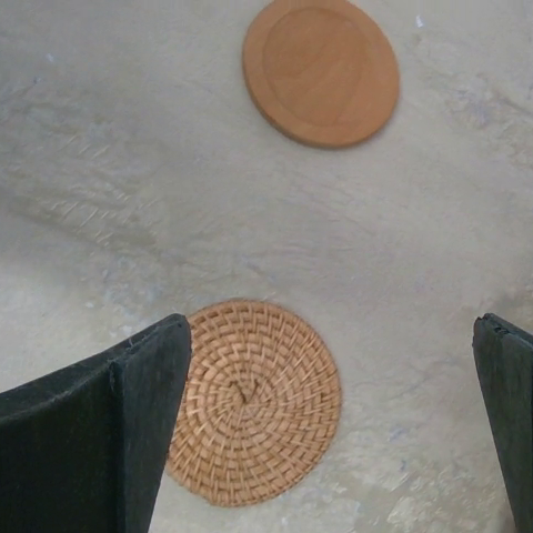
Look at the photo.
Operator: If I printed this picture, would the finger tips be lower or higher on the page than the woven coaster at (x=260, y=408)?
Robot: higher
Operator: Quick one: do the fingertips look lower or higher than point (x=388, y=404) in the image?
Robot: higher
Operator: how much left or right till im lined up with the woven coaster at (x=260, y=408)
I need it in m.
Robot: 0.036 m left
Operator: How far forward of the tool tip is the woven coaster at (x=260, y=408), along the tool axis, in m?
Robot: about 0.016 m
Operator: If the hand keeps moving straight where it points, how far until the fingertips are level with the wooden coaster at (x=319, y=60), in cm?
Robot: about 17.9 cm
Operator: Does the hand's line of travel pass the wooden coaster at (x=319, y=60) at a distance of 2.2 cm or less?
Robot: yes
